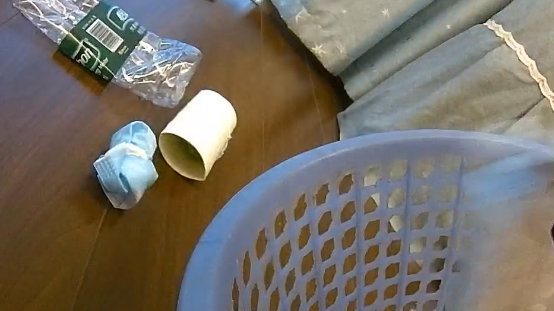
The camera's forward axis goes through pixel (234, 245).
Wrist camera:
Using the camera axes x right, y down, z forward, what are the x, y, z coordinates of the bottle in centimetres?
[-14.0, -18.1, 30.4]
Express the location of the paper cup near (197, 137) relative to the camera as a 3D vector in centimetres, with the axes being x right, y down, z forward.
[-2.6, -6.1, 30.3]
